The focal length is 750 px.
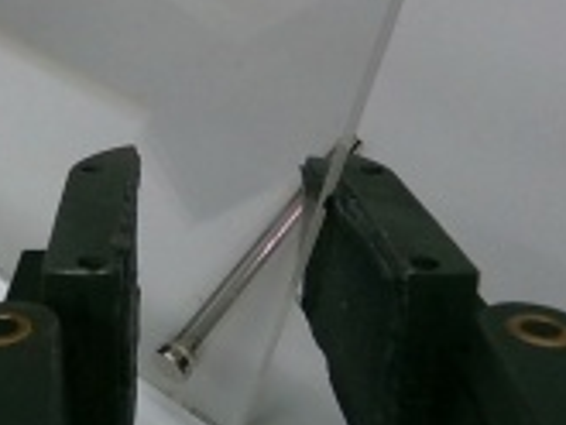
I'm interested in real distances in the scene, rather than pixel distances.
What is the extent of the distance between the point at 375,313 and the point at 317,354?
0.188 ft

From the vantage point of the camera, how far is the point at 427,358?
3.10 inches

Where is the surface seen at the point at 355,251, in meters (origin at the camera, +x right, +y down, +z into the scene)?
(0.008, 0.004, 0.087)

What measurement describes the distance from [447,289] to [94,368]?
36 mm

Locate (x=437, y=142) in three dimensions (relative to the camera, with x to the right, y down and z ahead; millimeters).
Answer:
(34, -16, 176)

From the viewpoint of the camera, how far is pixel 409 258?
0.258 ft

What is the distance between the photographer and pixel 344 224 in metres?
0.090

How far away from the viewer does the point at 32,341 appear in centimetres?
6.6

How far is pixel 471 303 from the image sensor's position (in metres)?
0.078

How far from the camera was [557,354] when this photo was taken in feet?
0.235

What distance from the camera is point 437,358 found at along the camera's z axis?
79mm

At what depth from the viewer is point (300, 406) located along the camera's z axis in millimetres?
139

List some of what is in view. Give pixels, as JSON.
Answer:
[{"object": "pin", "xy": [241, 279]}]

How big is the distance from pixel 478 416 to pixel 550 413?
12 mm
